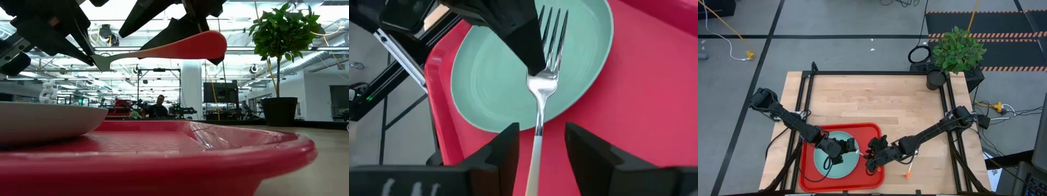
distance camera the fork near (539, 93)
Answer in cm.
13.5 centimetres

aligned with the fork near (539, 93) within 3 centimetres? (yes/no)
Yes

